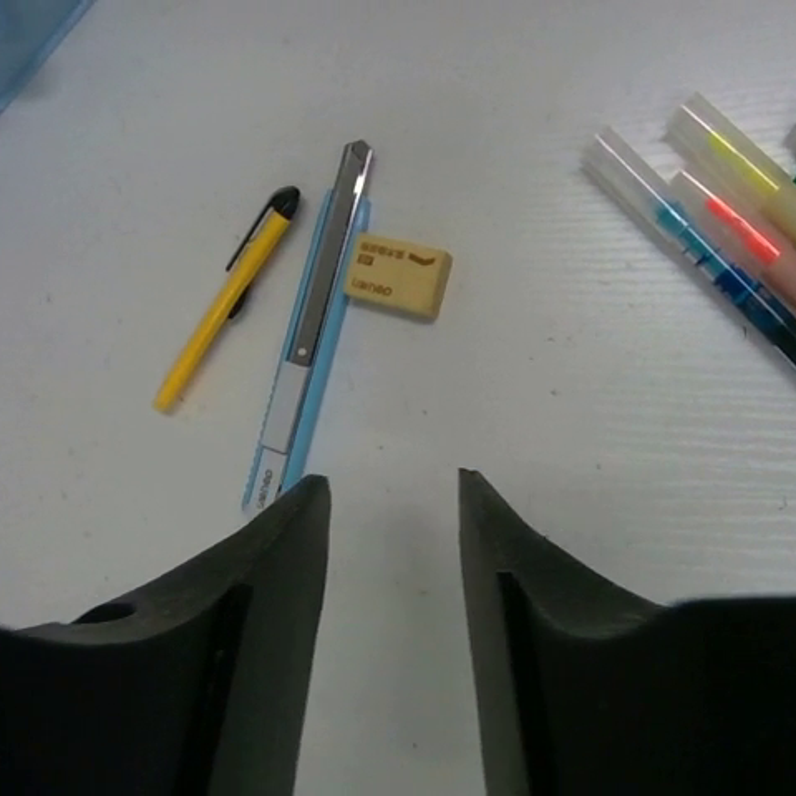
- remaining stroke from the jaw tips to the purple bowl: Not in view
- the beige eraser depth: 21.8 cm
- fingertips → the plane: Plane not found
